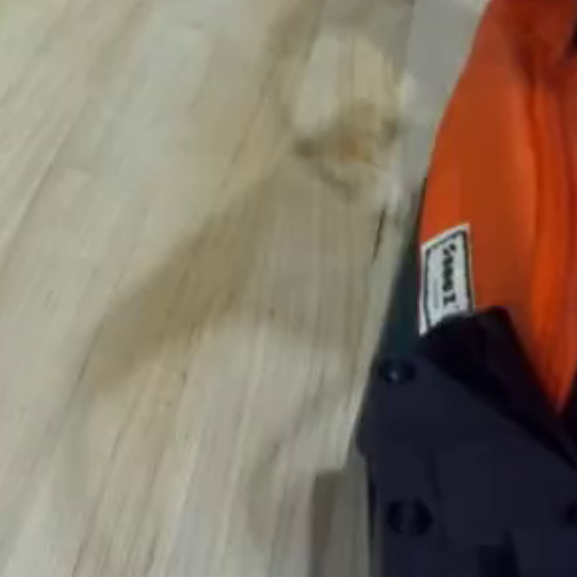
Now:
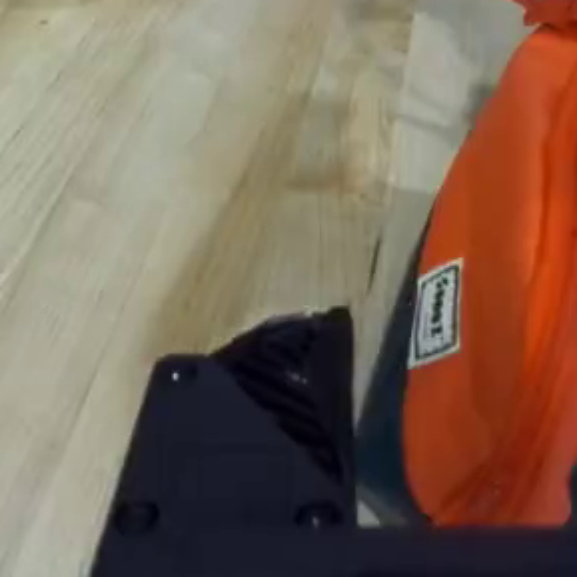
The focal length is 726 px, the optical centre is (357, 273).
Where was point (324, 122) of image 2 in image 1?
[327, 82]
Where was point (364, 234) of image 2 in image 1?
[369, 201]
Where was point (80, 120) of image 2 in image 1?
[71, 83]
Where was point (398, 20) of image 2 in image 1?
out of view
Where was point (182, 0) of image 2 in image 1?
out of view
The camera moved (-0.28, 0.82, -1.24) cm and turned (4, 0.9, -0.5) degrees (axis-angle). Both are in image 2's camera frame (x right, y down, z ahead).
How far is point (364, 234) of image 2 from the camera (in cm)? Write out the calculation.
Same point in image 1: (369, 201)
Lens distortion: small
Without the rotation = (369, 201) rotated by (-4, -0.9, 0.5) degrees = (358, 252)
Disparity in y = 252 - 234 = 18 px
Pixels from centre = 252 - 273 = -21 px
Depth = (focal length * move down - pixels from centre * move ahead) / disparity = (726 * 0.82 - (-21) * (-1.24)) / 18 = (595.32 - 26.04) / 18 = 569.28 / 18 = 31.6 cm
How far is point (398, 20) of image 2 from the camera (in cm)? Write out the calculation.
Same point in image 1: out of view, so can't triangulate
Depth: about 42.3 cm
